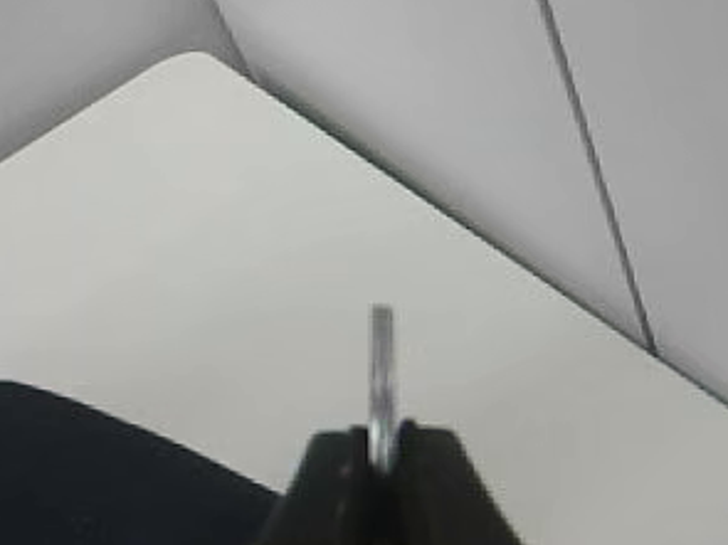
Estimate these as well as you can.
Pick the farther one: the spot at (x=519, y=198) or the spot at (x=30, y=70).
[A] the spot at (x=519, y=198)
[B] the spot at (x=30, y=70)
[B] the spot at (x=30, y=70)
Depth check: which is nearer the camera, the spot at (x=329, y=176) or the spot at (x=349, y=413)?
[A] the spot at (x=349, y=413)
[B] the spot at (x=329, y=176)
[A] the spot at (x=349, y=413)
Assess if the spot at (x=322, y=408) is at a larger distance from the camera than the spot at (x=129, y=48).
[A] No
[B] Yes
[A] No
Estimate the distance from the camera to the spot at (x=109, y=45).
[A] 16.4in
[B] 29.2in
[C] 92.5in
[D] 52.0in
[B] 29.2in
